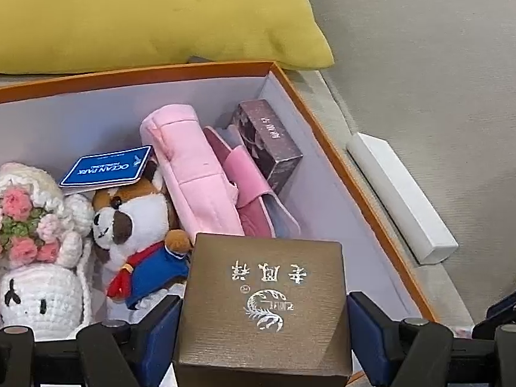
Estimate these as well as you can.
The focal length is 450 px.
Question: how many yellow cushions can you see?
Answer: just one

Question: Need the farther of the beige sofa located at <473, 36> and the brown box located at <264, 324> from the camera.
Answer: the beige sofa

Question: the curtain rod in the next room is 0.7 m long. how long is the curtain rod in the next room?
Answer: the curtain rod is 0.7 m long.

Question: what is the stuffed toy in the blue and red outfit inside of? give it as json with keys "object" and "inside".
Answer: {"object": "stuffed toy in blue and red outfit", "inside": "large open box"}

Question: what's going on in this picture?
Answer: a gripper is holding a brown box over a larger open box with stuffed toys and pink items inside, with a yellow cushion and a long white box nearby.

Question: Distance of the brown box located at <264, 324> relative to the pink pouch located at <187, 169>? Roughly is fine. Don't use digits.
Answer: sixteen centimetres

Question: Estimate depth: the pink pouch located at <187, 169>. Roughly is fine. Don't use digits.
Answer: twenty-seven centimetres

